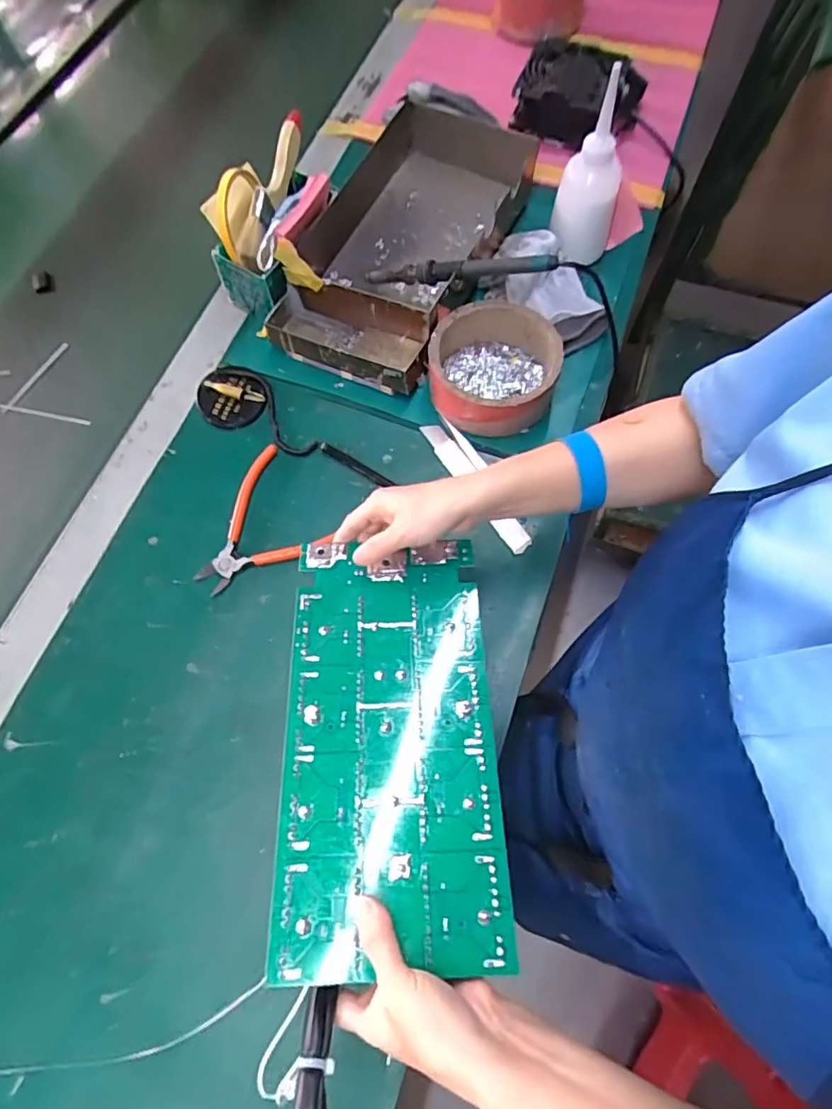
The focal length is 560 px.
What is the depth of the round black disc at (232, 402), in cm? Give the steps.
Edges: (196, 400), (268, 399)
Actual size across the view ~ 7.3 cm
Apparent size = sqrt((268 - 196)**2 + (400 - 399)**2) = 72 px
Distance = focal length * actual size / apparent size = 560 * 7.3 / 72 = 56.8 cm
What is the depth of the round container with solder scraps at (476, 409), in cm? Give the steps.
Edges: (496, 300), (496, 437)
Actual size across the view ~ 13.4 cm
Apparent size = 437 - 300 = 137 px
Distance = focal length * actual size / apparent size = 560 * 13.4 / 137 = 54.8 cm
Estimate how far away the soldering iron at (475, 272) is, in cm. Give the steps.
Edges: (366, 276), (559, 266)
Actual size across the view ~ 18.7 cm
Apparent size = sqrt((559 - 366)**2 + (276 - 266)**2) = 193 px
Distance = focal length * actual size / apparent size = 560 * 18.7 / 193 = 54.3 cm
